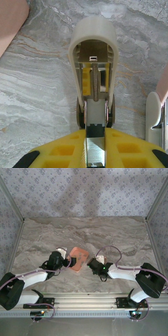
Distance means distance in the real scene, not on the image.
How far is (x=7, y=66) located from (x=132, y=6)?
132 millimetres

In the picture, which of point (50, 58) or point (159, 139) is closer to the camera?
point (159, 139)

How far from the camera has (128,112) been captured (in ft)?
0.378

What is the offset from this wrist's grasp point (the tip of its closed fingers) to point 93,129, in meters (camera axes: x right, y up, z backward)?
(-0.002, 0.003, -0.004)

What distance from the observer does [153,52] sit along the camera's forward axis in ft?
0.392

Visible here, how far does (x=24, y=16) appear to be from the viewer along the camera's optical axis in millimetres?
130

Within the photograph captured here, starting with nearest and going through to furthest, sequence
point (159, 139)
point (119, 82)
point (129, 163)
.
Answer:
point (129, 163)
point (159, 139)
point (119, 82)

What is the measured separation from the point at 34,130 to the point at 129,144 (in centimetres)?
8.5

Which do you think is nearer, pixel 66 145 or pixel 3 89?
pixel 66 145

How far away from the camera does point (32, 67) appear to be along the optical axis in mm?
130

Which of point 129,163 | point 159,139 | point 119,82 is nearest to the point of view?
point 129,163

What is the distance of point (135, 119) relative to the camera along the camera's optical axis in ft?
0.373

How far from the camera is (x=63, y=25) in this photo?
0.133 metres

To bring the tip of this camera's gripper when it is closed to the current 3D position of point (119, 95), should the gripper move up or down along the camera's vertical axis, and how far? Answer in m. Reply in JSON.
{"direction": "up", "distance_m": 0.025}

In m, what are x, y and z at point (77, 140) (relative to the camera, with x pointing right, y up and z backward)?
(-0.003, -0.031, -0.075)

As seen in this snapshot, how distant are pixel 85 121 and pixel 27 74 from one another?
0.072m

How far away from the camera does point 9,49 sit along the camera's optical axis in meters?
0.135

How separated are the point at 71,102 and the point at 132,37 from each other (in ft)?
0.267

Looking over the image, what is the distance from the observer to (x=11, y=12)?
11.4cm

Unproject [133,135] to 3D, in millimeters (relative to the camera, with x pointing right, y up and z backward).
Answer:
(42, -43, -112)

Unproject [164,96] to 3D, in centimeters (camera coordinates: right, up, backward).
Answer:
(5.3, -0.8, -8.5)

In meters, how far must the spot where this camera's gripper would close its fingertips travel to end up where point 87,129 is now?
0.008

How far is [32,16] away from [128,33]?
95 millimetres

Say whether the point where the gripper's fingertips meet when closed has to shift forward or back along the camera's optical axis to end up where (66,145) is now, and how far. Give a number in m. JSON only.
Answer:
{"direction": "back", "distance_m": 0.021}

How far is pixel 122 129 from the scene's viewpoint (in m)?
0.114

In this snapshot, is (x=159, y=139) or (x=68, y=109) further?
(x=68, y=109)

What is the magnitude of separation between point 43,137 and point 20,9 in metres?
0.112
